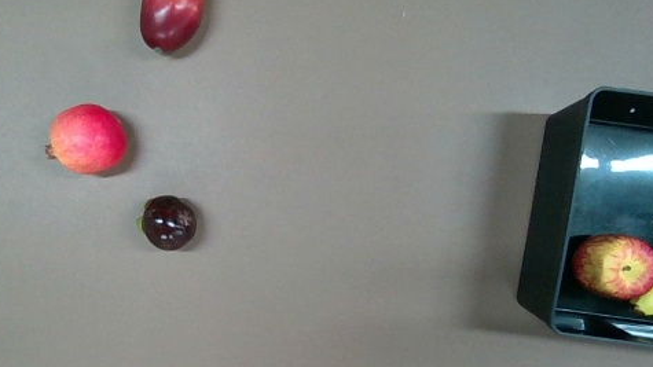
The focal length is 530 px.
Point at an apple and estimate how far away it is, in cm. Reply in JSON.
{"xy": [615, 264], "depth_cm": 54.4}
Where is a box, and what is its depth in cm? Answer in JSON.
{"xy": [620, 171], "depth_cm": 60.1}
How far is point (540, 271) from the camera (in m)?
0.557
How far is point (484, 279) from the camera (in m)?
0.618
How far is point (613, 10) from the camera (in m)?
0.589
